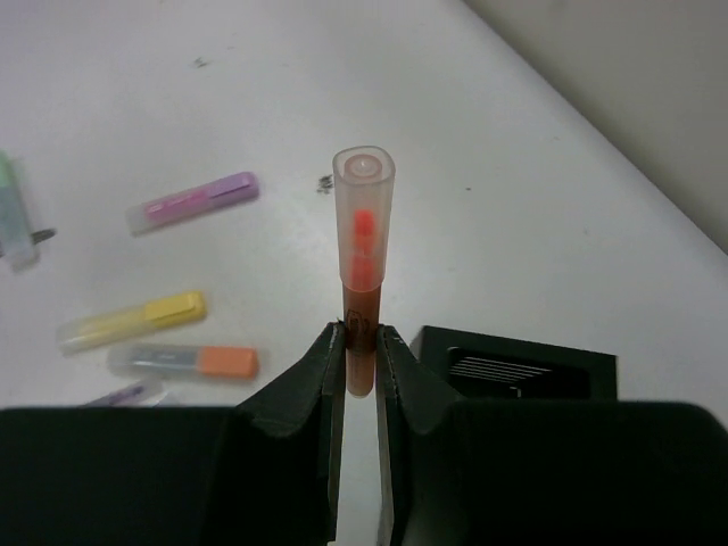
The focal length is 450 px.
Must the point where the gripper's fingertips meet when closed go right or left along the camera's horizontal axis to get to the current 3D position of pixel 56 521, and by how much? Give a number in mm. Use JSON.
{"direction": "left", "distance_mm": 20}

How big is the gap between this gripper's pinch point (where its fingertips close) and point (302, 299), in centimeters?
23.6

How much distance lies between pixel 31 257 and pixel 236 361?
0.209 m

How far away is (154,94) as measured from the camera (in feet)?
1.476

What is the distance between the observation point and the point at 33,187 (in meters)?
0.411

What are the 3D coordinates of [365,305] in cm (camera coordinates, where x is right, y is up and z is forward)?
(0.2, -1.1, 14.0)

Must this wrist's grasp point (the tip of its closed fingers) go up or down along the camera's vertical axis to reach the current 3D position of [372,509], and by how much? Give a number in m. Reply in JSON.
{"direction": "down", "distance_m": 0.154}

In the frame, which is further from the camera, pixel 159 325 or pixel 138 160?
pixel 138 160

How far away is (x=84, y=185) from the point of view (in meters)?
0.413

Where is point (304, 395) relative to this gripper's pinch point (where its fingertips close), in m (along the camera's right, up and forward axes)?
(-0.011, -0.003, -0.063)

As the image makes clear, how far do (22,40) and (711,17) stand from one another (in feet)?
2.073

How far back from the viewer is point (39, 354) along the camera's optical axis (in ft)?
1.180

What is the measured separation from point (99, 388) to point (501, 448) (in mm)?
395

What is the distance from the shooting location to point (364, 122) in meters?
0.444

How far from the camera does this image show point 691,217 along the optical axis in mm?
417

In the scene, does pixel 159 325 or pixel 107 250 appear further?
pixel 107 250

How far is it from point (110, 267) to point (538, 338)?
0.370m

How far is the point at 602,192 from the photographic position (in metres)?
0.420

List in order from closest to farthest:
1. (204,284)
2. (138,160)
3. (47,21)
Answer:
(204,284)
(138,160)
(47,21)

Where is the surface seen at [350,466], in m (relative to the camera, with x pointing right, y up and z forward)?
(-0.007, -0.148, 0.336)

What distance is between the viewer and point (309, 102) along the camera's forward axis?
0.450 m

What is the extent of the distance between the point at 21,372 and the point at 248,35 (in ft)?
1.272

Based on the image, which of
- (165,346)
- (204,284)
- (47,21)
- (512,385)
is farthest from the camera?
(47,21)

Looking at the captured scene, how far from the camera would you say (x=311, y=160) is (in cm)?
42.7

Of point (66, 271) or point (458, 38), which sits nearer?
point (66, 271)

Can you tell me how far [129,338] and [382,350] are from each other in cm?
31.5

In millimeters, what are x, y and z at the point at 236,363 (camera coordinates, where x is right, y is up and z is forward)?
(-96, -71, 345)
